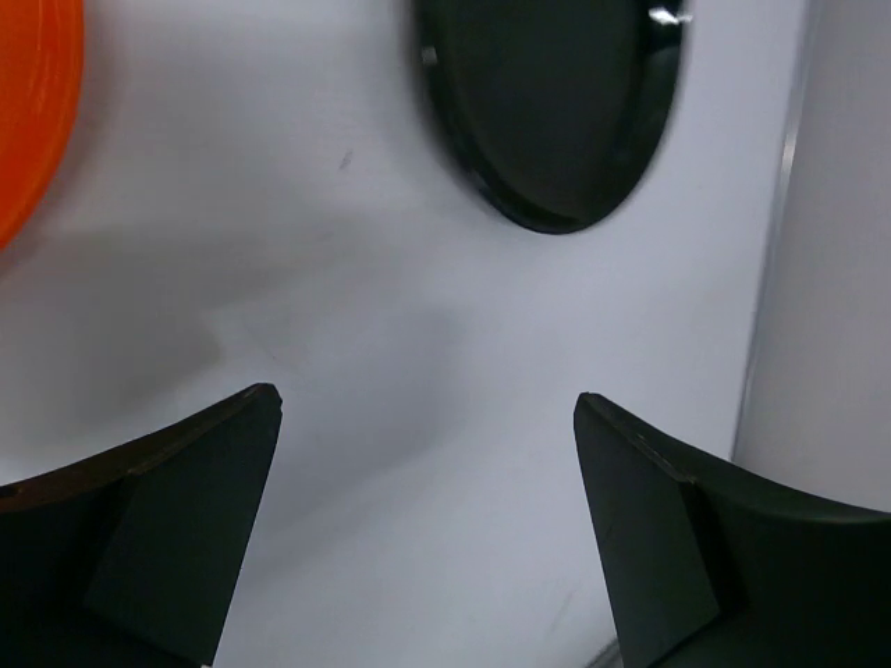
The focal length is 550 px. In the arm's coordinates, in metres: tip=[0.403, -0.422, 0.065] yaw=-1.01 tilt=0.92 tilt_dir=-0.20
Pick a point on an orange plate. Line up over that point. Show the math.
Orange plate: pixel (42, 31)
Going straight down, the gripper lands at: (334, 361)
Gap right in the image: about -0.069 m
Gap up in the image: about 0.086 m
Image right, in the arm's axes = (cos(yaw), sin(yaw)) = (cos(-1.01), sin(-1.01)) = (0.532, -0.847)
Image up, in the arm's axes = (-sin(yaw), cos(yaw)) = (0.847, 0.532)
Move = gap right * image right + gap up * image up = -0.069 * (0.532, -0.847) + 0.086 * (0.847, 0.532) = (0.036, 0.104) m
Target = tip + move = (0.403, -0.422) + (0.036, 0.104) = (0.439, -0.318) m
Length of the move = sqrt(0.036^2 + 0.104^2) = 0.110 m
Lined up already (within 0.02 m)? 0.110 >= 0.02, so no
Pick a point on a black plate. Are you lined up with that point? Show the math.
Black plate: pixel (552, 91)
Going straight down, the gripper lands at: (334, 361)
Gap right in the image: about 0.096 m
Gap up in the image: about 0.093 m
Image right, in the arm's axes = (cos(yaw), sin(yaw)) = (cos(-1.01), sin(-1.01)) = (0.532, -0.847)
Image up, in the arm's axes = (-sin(yaw), cos(yaw)) = (0.847, 0.532)
Move = gap right * image right + gap up * image up = 0.096 * (0.532, -0.847) + 0.093 * (0.847, 0.532) = (0.130, -0.032) m
Target = tip + move = (0.403, -0.422) + (0.130, -0.032) = (0.533, -0.454) m
Length of the move = sqrt(0.130^2 + (-0.032)^2) = 0.134 m
Lined up (within 0.02 m)? 0.134 >= 0.02, so no
